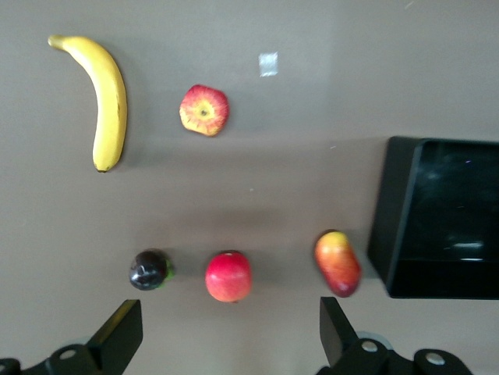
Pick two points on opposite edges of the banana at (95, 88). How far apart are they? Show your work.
True span ~ 16.6 cm
Edges: (76, 36), (120, 153)
Span in pixels = sqrt((120 - 76)**2 + (153 - 36)**2) = 125 px
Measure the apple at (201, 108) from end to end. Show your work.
True span ~ 6.3 cm
Edges: (181, 102), (227, 117)
Span in pixels = sqrt((227 - 181)**2 + (117 - 102)**2) = 48 px
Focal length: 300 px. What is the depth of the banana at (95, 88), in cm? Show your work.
Depth = focal length * true span / span in pixels = 300 * 16.6 / 125 = 39.8 cm
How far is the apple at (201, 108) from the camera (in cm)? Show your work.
Depth = focal length * true span / span in pixels = 300 * 6.3 / 48 = 39.4 cm
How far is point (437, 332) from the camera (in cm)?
60.7
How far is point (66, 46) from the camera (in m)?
0.407
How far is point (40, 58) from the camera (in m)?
0.421
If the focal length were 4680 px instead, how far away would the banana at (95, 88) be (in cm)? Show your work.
Depth = focal length * true span / span in pixels = 4680 * 16.6 / 125 = 621.5 cm
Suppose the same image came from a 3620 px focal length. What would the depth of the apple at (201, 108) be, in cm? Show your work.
Depth = focal length * true span / span in pixels = 3620 * 6.3 / 48 = 475.1 cm
